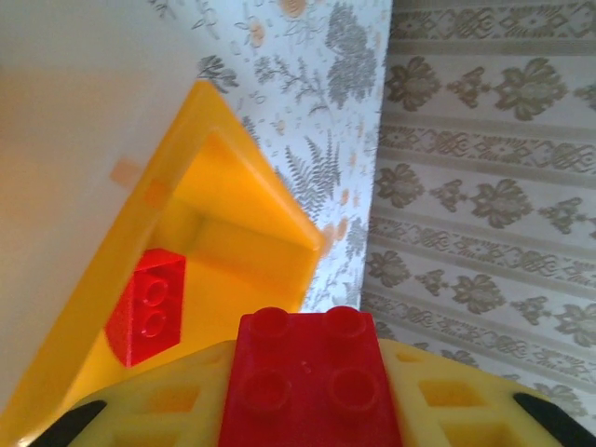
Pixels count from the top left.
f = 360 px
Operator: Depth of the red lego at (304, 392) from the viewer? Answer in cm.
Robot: Approx. 6.9 cm.
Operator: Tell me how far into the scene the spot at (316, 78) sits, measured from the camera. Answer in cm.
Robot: Approx. 30.1 cm.
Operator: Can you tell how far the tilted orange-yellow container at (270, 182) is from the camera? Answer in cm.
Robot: Approx. 13.4 cm.
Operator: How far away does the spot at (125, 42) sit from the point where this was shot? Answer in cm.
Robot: Approx. 15.6 cm.
